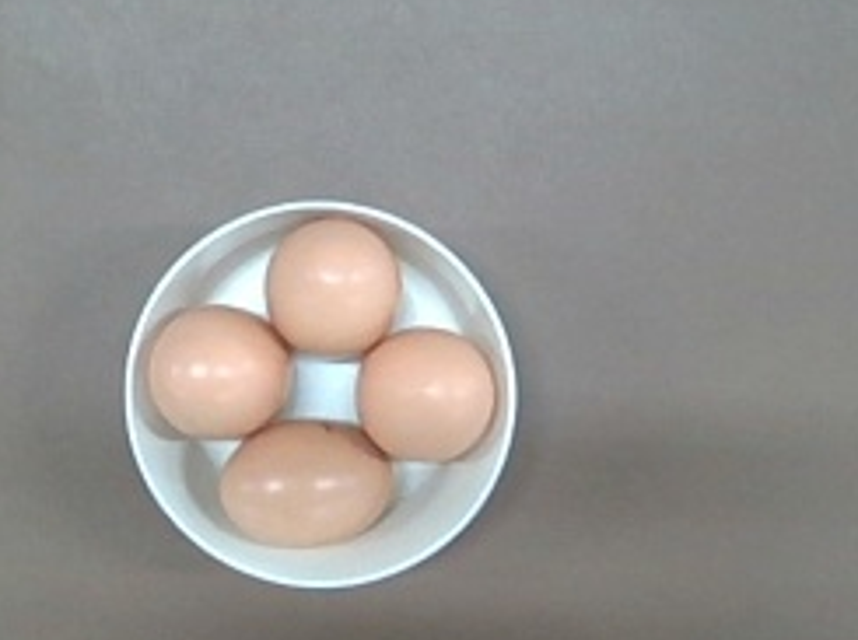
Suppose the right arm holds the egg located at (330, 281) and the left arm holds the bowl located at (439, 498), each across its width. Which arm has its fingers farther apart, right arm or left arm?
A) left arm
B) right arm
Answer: A) left arm
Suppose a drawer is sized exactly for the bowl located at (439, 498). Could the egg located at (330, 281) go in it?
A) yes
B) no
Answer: A) yes
